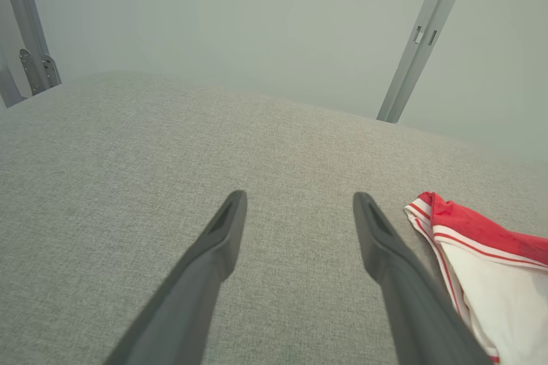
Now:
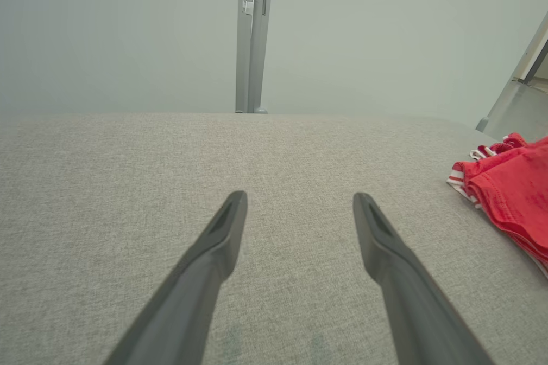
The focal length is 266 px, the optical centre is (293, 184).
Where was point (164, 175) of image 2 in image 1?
[365, 156]
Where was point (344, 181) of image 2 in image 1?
[499, 198]
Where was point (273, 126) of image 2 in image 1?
[433, 141]
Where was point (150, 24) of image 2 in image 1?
[335, 39]
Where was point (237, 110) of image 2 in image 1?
[376, 121]
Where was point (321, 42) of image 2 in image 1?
[477, 76]
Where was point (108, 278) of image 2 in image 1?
[346, 205]
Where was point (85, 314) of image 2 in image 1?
[338, 220]
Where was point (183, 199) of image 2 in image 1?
[380, 175]
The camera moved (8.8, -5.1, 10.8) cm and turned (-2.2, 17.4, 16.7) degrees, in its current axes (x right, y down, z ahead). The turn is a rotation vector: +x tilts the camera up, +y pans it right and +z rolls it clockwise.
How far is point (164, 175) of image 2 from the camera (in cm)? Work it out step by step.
In image 1: (365, 156)
Lens distortion: small
Without the rotation = (365, 156) rotated by (2.2, -17.4, -16.7) degrees = (272, 139)
Parallax in x = 272 − 164 = 108 px
Pixels from centre = 272 − 293 = -21 px
Depth = (focal length × move right − pixels from centre × move ahead) / parallax = (266 × 8.8 − (-21) × 10.8) / 108 = (2340.8 − (-226.8)) / 108 = 2567.6 / 108 = 23.8 cm
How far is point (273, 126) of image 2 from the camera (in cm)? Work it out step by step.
In image 1: (433, 141)
Lens distortion: small
Without the rotation = (433, 141) rotated by (2.2, -17.4, -16.7) degrees = (326, 111)
Parallax in x = 326 − 273 = 53 px
Pixels from centre = 326 − 293 = 33 px
Depth = (focal length × move right − pixels from centre × move ahead) / parallax = (266 × 8.8 − 33 × 10.8) / 53 = (2340.8 − 356.4) / 53 = 1984.4 / 53 = 37.4 cm
